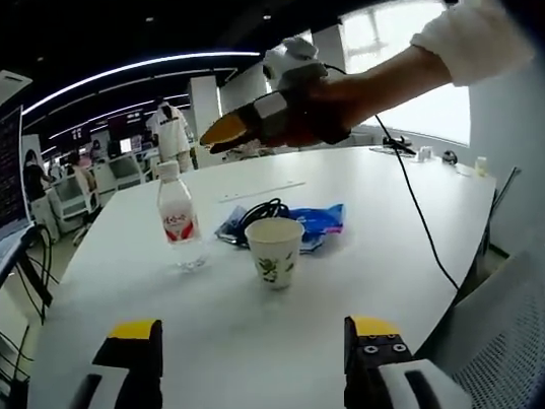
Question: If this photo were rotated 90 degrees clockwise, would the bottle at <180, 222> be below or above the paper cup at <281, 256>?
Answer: above

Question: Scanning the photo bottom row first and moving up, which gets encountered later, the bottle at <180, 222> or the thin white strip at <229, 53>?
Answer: the thin white strip

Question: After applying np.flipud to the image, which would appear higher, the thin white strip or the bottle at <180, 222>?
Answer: the bottle

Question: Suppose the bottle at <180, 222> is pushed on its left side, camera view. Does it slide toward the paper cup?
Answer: yes

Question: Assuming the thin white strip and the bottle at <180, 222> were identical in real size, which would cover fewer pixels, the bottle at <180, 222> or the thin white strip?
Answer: the thin white strip

